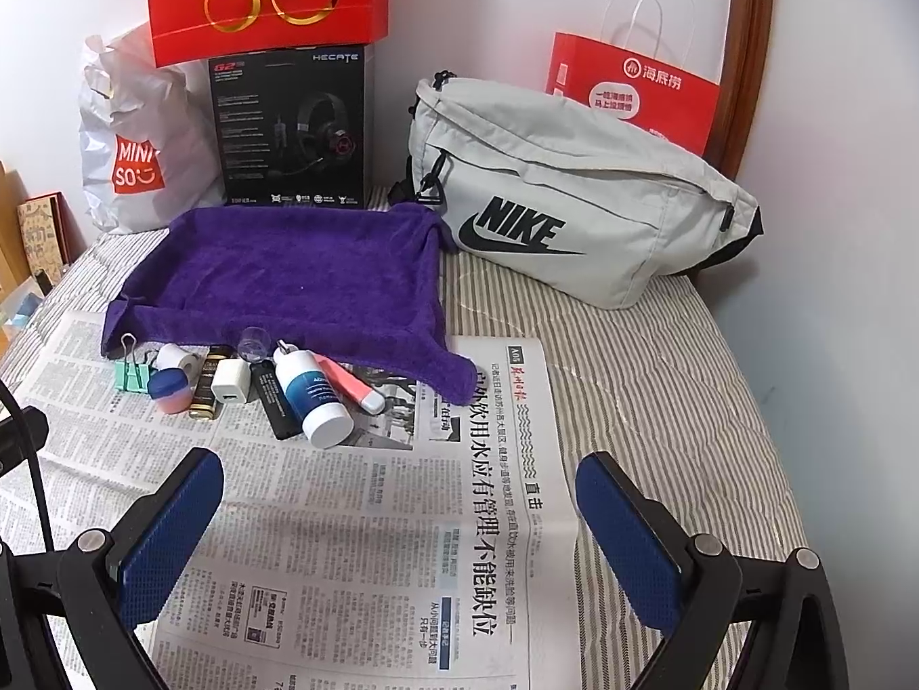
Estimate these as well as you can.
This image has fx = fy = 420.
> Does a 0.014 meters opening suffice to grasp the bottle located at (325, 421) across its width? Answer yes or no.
no
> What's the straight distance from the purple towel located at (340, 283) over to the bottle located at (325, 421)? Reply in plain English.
The actual distance between the purple towel located at (340, 283) and the bottle located at (325, 421) is close to 0.193 meters.
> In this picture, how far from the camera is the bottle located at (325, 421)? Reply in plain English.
The distance from the camera to the bottle located at (325, 421) is 0.281 meters.
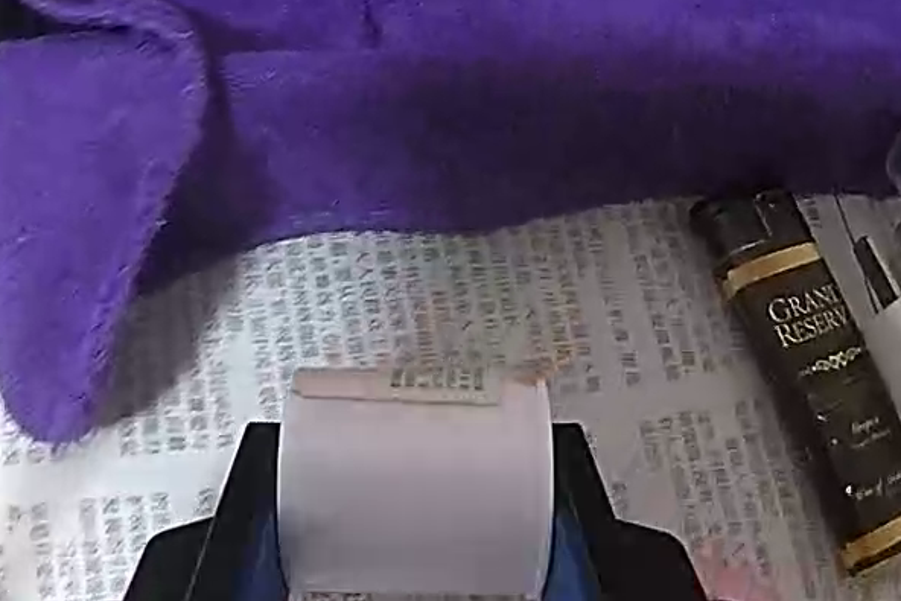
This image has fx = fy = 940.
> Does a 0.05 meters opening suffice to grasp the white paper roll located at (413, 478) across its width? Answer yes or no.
yes
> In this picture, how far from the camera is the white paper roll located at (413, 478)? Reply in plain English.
The distance from the camera to the white paper roll located at (413, 478) is 0.099 meters.
